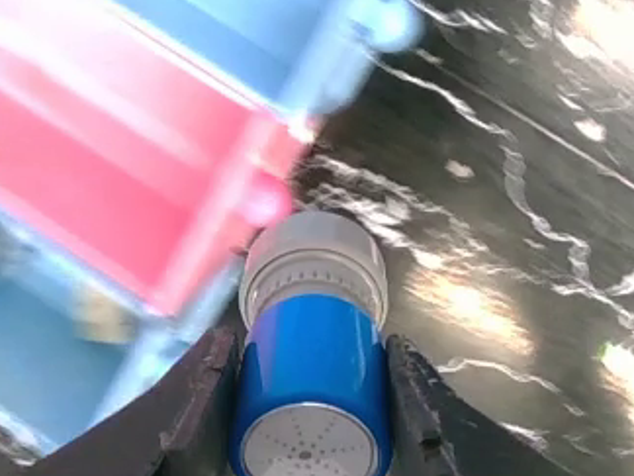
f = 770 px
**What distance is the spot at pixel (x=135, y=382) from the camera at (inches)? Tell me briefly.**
The spot at pixel (x=135, y=382) sits 10.0 inches from the camera.

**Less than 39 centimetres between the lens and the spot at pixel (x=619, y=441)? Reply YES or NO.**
YES

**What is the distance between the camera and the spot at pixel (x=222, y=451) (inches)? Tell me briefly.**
The distance between the lens and the spot at pixel (x=222, y=451) is 4.9 inches.

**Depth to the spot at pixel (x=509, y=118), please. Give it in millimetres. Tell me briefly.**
The z-distance from the camera to the spot at pixel (x=509, y=118) is 279 millimetres.

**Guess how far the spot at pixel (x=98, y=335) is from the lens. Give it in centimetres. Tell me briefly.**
Along the camera's viewing axis, the spot at pixel (x=98, y=335) is 32.3 centimetres out.

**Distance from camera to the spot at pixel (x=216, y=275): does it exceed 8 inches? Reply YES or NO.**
YES

